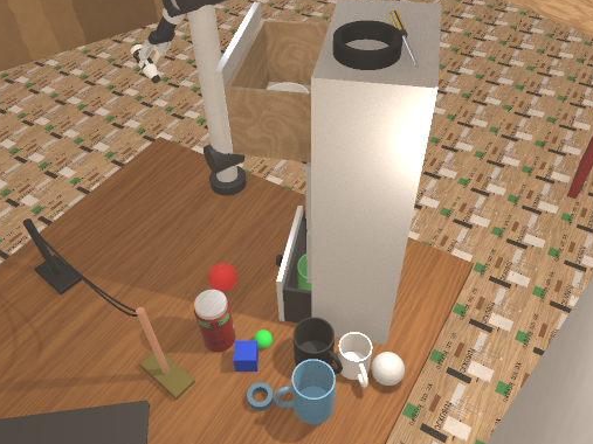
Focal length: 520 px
Input: The spot at pixel (418, 406) vs the spot at pixel (353, 167), which is nearer the lens?
[A] the spot at pixel (418, 406)
[B] the spot at pixel (353, 167)
Output: B
Input: Depth of the ball at (387, 368) from the viewer?
[A] 0.60 m
[B] 0.35 m
[C] 1.03 m
[D] 0.20 m
Output: C
Input: i need the depth for the jar at (214, 320)
[A] 2.12 m
[B] 1.05 m
[C] 4.31 m
[D] 8.75 m
Output: B
Input: What is the depth value of the mug at (356, 351)?
[A] 1.12 m
[B] 0.36 m
[C] 0.77 m
[D] 0.52 m
Output: A
Input: For the spot at pixel (376, 217) and the spot at pixel (19, 221), whose distance to the camera is larger?
[A] the spot at pixel (376, 217)
[B] the spot at pixel (19, 221)
Output: B
Input: Range to the spot at pixel (167, 300)?
[A] 2.76 m
[B] 1.85 m
[C] 1.23 m
Output: C
Input: What's the camera depth reading for the spot at pixel (271, 293)?
[A] 1.24 m
[B] 2.62 m
[C] 0.59 m
Output: A
